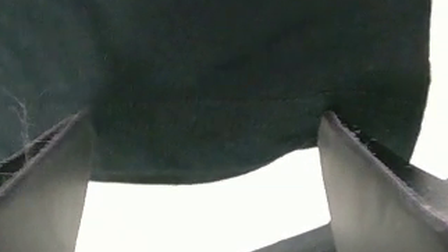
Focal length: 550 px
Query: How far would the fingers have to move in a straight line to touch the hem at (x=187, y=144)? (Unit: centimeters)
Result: That's about 1.0 cm.
